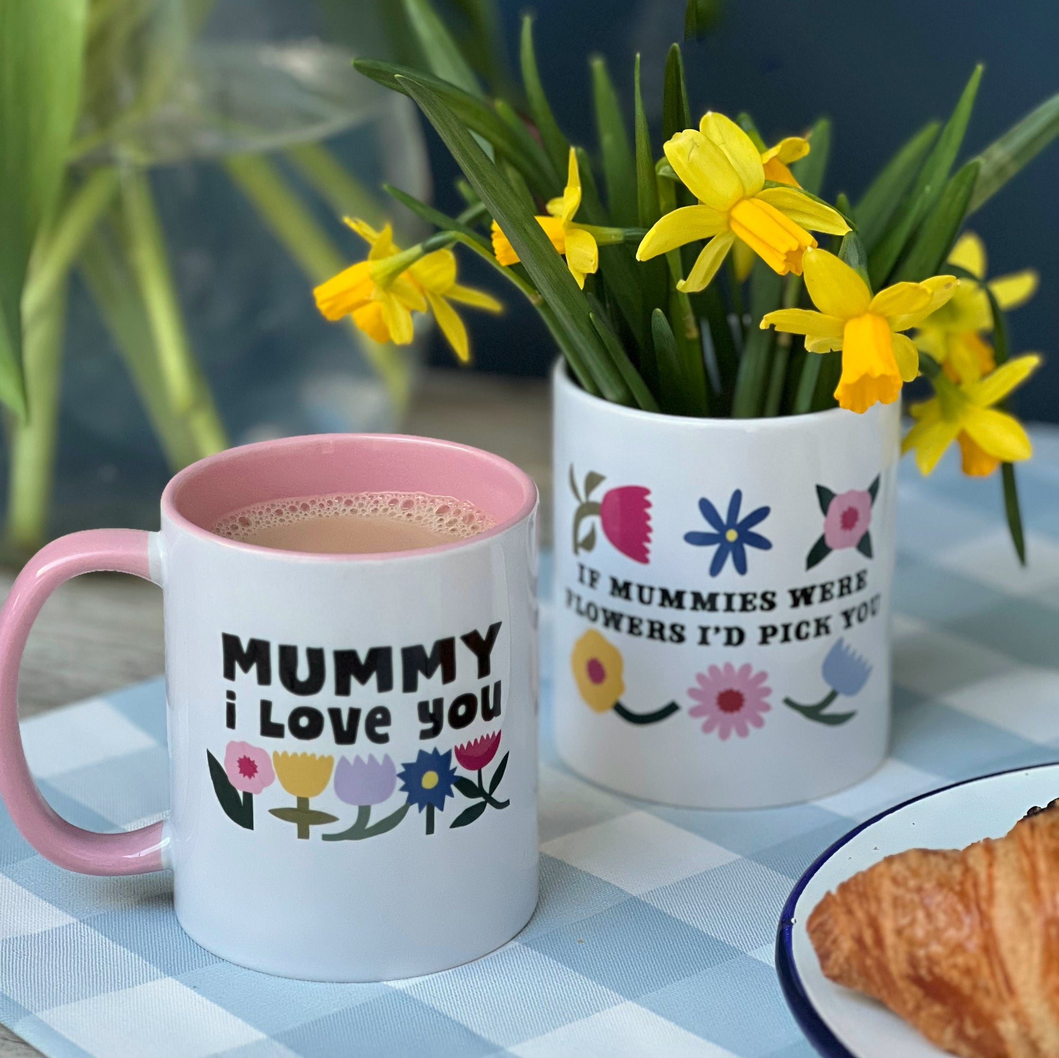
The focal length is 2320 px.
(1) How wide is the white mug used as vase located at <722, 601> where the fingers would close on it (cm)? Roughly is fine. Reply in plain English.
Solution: About 8 cm across.
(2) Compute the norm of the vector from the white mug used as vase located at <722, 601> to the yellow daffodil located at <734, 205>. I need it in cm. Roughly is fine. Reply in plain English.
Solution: Around 11 cm.
